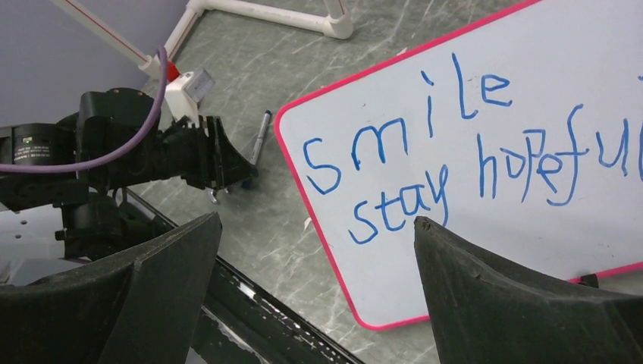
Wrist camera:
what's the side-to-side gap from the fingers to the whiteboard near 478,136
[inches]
right: 6.0 in

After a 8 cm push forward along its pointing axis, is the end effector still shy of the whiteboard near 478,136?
yes

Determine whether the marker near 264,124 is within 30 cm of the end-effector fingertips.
no

